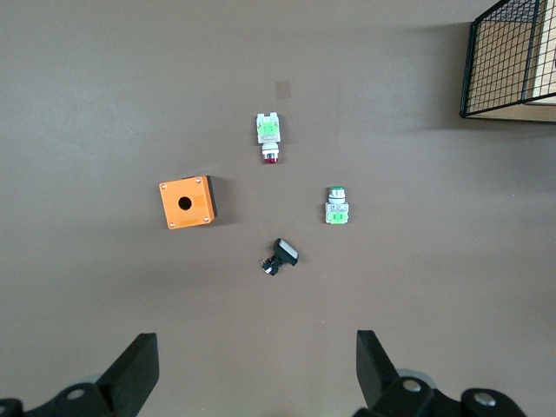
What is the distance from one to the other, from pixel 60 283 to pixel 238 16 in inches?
22.75

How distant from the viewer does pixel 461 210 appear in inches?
24.00

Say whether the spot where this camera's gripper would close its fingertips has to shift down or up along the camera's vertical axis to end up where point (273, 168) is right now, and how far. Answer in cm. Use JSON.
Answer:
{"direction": "up", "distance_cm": 14.0}

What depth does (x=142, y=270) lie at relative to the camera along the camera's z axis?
624mm

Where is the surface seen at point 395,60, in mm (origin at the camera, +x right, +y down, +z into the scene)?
(196, -258, 569)

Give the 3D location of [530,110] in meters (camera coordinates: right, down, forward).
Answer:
(0.402, -0.164, 0.537)

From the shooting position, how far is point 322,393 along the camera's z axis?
66.7 centimetres

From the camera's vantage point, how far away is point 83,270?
62.3 centimetres

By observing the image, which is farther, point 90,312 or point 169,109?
point 90,312

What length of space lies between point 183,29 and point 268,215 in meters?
0.35

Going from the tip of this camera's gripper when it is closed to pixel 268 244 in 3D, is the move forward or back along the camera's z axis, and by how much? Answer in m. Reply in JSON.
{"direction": "forward", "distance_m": 0.453}

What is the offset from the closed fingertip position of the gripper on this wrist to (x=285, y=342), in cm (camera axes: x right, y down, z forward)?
(1.9, 19.0, 48.4)

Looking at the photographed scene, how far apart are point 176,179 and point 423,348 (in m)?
0.57

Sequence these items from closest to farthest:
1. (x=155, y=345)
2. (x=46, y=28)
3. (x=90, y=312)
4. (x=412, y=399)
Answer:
(x=412, y=399), (x=155, y=345), (x=46, y=28), (x=90, y=312)

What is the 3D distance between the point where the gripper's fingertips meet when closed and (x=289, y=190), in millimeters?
450

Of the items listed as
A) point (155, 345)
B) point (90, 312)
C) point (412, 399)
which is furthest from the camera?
point (90, 312)

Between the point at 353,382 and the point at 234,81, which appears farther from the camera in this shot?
the point at 353,382

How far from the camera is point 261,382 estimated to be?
2.174 ft

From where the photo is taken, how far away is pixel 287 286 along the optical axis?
630 mm

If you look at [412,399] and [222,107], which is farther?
[222,107]

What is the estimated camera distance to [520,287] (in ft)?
2.08

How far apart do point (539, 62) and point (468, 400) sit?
19.19 inches

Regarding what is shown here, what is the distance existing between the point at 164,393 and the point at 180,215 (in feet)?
1.25

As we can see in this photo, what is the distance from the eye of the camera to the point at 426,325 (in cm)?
64.4

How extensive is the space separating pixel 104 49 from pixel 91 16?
53 mm

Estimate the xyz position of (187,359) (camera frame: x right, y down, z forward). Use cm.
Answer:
(-18.2, 28.7, 65.4)

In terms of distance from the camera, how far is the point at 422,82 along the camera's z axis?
575 mm
